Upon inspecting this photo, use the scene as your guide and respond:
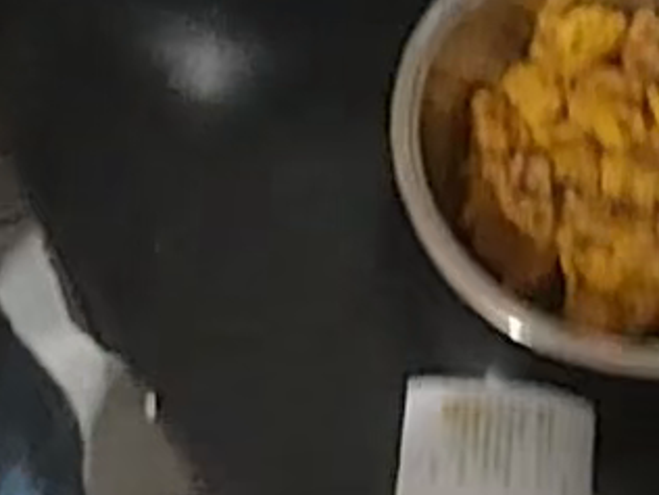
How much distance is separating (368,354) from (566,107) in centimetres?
31.6

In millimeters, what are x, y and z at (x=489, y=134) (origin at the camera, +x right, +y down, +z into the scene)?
(78, -55, 657)

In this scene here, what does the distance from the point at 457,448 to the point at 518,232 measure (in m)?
0.105

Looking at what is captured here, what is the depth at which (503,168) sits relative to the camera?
0.652 metres

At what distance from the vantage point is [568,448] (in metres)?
0.624

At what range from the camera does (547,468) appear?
622 millimetres

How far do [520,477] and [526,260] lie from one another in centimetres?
10.1

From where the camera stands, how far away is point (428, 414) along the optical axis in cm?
63.6

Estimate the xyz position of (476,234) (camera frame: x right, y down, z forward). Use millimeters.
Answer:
(70, -6, 644)

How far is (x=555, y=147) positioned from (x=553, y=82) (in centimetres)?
3.3

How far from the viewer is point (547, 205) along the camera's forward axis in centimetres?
64.7

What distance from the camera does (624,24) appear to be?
2.179ft

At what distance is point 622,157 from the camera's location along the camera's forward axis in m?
0.645

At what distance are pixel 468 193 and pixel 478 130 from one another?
0.034 m

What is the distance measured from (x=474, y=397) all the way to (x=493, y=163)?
113 mm

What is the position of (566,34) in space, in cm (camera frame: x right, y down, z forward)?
(11.7, -10.5, 66.3)

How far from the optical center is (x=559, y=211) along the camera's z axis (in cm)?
64.7

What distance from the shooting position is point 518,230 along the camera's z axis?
64.0 cm
